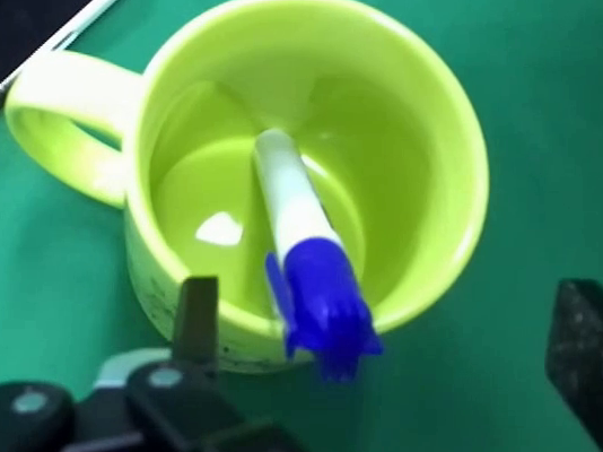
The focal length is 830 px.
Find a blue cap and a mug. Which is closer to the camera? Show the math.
Blue cap: at (324, 312), depth ~ 15.9 cm
Mug: at (299, 63), depth ~ 22.4 cm
Depths: 15.9 < 22.4
Closer: blue cap
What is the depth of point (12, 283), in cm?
26.5
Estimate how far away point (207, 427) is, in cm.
10.5
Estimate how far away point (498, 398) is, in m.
0.278
